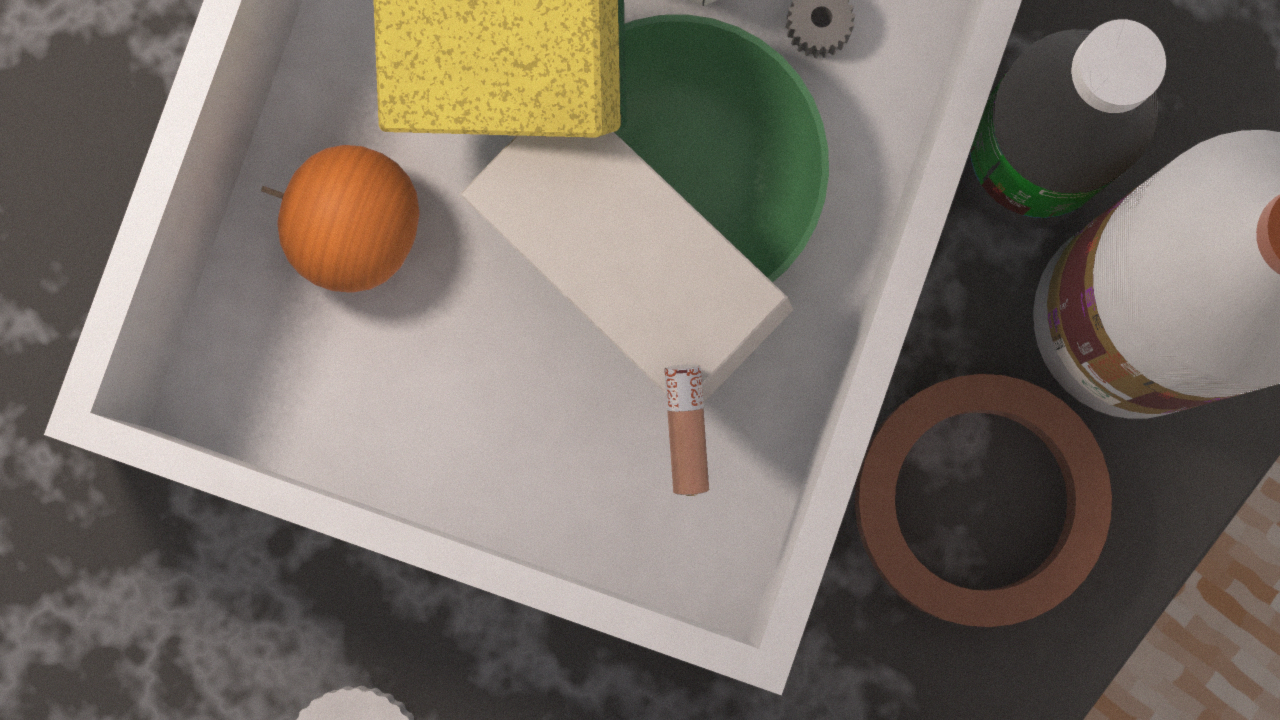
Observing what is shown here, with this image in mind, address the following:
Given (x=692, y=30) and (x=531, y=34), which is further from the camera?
(x=692, y=30)

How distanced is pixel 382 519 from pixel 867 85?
0.297m

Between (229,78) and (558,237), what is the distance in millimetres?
146

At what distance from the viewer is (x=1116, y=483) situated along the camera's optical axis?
1.148 m

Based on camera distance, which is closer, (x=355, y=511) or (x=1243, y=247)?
(x=1243, y=247)

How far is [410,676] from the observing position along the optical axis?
3.749ft

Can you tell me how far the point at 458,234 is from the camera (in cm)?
115.3

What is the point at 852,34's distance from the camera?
1.159 meters

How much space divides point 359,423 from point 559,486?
0.295ft

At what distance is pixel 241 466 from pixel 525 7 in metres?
0.210

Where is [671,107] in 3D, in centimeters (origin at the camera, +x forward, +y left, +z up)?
(115.3, -1.4, 10.9)

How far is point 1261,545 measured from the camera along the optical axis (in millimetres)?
1877

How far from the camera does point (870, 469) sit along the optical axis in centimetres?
112.5

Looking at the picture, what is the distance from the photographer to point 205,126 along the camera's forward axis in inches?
41.62

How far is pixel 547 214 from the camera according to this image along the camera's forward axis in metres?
1.077

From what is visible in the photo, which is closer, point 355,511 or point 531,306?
point 355,511

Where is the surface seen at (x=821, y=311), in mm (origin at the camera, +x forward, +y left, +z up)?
(1151, -78, 21)
